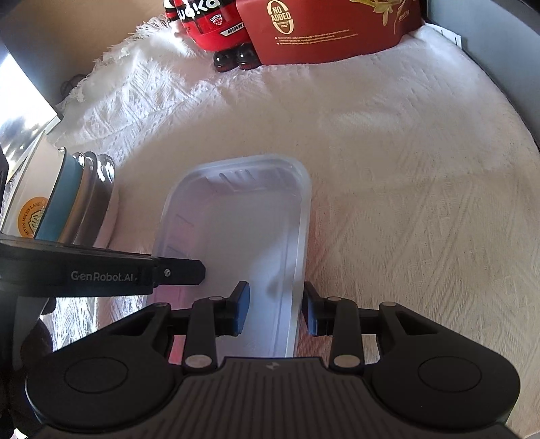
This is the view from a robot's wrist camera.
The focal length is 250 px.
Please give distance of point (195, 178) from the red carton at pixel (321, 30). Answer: 22.7 cm or so.
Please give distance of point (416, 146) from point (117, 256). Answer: 22.9 cm or so.
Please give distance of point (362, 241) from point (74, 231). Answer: 25.4 cm or so.
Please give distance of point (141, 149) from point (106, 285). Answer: 26.0 cm or so.
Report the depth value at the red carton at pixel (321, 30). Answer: Its depth is about 21.9 cm.
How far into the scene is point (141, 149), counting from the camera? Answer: 29.9 cm.
